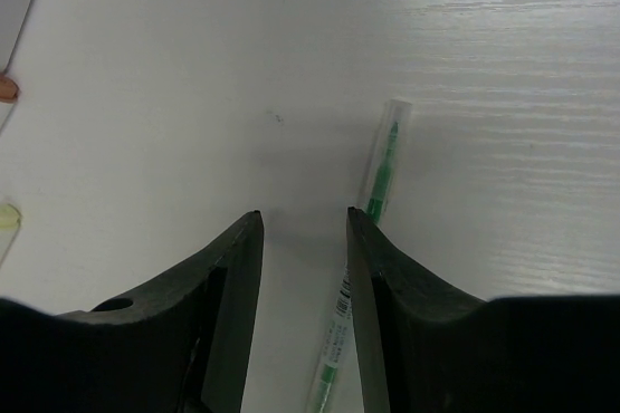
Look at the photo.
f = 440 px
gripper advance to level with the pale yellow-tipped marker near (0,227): 2.3 centimetres
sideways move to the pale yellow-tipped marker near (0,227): left 13.7 centimetres
